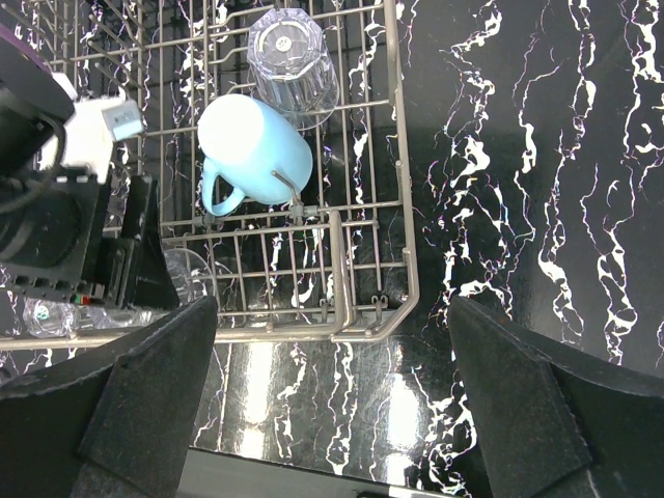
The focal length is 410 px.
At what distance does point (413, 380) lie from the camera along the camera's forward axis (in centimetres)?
42.2

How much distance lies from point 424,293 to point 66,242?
319 millimetres

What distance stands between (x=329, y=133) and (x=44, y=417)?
1.424ft

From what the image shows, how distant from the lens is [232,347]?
18.24 inches

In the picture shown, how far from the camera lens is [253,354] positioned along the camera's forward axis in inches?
18.02

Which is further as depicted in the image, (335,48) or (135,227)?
(335,48)

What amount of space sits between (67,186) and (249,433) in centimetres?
31.6

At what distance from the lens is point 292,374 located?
17.62 inches

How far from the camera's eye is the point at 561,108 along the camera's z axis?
41.8 centimetres

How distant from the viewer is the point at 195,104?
501 millimetres

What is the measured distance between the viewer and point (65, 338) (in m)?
0.23

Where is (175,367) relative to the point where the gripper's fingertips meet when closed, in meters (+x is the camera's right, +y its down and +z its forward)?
(-0.043, 0.012, -0.037)

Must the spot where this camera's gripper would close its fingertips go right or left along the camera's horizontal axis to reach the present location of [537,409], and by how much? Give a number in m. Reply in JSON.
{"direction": "right", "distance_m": 0.044}

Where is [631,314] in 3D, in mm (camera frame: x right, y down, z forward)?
(285, 59, 388)

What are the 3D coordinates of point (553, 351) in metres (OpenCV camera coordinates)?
(0.050, 0.022, 0.092)

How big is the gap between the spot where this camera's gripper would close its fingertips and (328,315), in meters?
0.29

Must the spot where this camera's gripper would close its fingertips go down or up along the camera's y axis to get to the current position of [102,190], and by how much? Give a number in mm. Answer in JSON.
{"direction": "up", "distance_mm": 62}

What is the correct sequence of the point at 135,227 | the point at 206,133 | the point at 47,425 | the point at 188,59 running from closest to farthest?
the point at 47,425 < the point at 135,227 < the point at 206,133 < the point at 188,59

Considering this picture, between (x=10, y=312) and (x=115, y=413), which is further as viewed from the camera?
(x=10, y=312)

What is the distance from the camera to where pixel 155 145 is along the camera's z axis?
508 mm

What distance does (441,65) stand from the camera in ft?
1.47

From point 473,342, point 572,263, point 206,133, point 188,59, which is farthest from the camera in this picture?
point 188,59

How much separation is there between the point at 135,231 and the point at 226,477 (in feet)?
1.01

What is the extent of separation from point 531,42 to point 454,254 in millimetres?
243

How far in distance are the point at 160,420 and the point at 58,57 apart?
2.083ft

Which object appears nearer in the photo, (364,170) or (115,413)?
(115,413)

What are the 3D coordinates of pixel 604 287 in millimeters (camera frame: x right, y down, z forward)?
(263, 34, 395)
